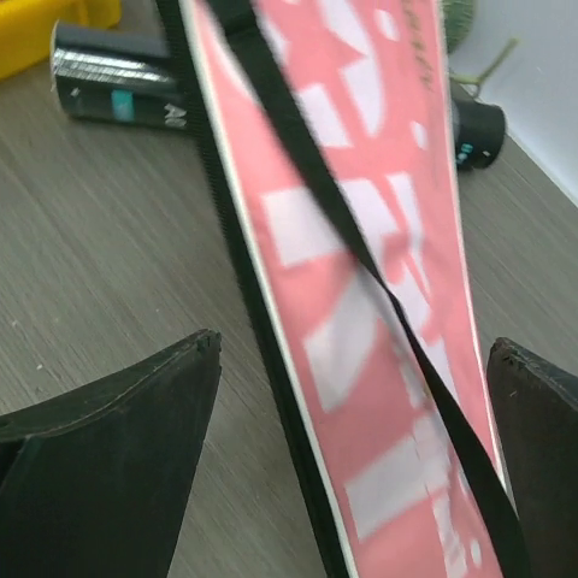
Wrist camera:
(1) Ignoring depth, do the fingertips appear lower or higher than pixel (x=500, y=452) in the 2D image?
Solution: higher
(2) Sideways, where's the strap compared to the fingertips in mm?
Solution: left by 38
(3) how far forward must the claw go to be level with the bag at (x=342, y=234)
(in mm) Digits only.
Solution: 56
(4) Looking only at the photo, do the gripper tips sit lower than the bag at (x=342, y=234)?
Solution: yes
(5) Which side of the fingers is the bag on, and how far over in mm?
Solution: left by 4
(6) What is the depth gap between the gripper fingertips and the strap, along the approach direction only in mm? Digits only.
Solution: 93
